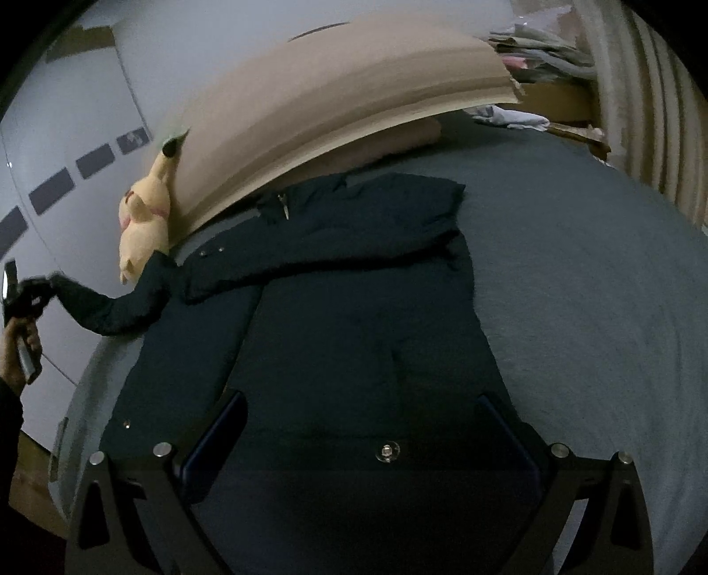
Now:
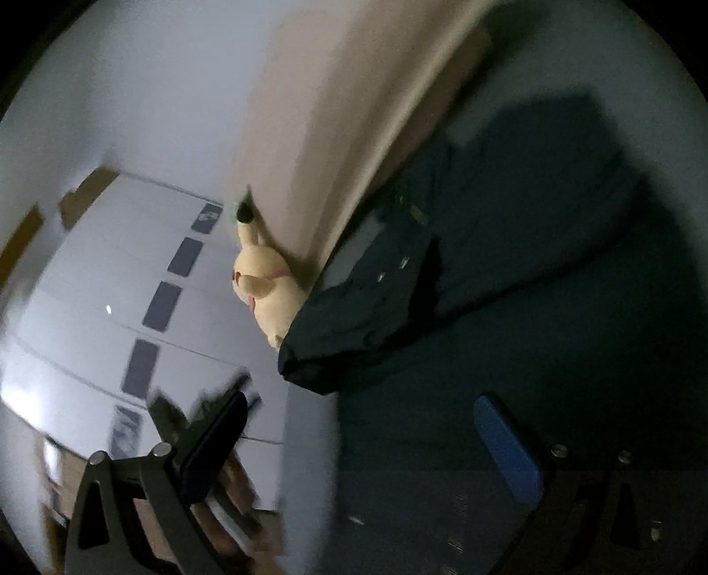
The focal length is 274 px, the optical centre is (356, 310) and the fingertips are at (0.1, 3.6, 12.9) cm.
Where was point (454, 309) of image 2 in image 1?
[270, 269]
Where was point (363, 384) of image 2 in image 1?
[177, 314]
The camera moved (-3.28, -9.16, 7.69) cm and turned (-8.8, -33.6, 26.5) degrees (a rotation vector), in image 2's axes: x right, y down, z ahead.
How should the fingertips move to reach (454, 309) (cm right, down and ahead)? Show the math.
Same point in image 1: (270, 269)
Lens distortion: small
Without the rotation = (270, 269) rotated by (8.8, 33.6, -26.5) degrees = (410, 233)
Disparity in y = 233 − 309 = -76 px
Pixels from centre = 233 − 310 = -77 px
Depth = (focal length × move down − pixels from centre × move ahead) / disparity = (274 × (-9.16) − (-77) × 7.69) / (-76) = (-2509.84 − (-592.13)) / (-76) = -1917.71 / (-76) = 25.2 cm
Right of the camera ≈ 9.5 cm
Down from the camera ≈ 0.0 cm
From the fingertips = (right, down, depth) − fingertips = (9.5, 0.0, 25.2) − (0.1, 3.6, 12.9) = (9.4, -3.6, 12.3) cm
Between the fingers? no
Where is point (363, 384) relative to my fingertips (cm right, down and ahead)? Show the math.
Same point in image 1: (177, 314)
Lens distortion: too large to triangulate
Depth by eye ≈ 38.1 cm
Right of the camera ≈ 0.9 cm
Down from the camera ≈ 10.5 cm
From the fingertips = (right, down, depth) − fingertips = (0.9, 10.5, 38.1) − (0.1, 3.6, 12.9) = (0.8, 6.9, 25.2) cm
Between the fingers? no
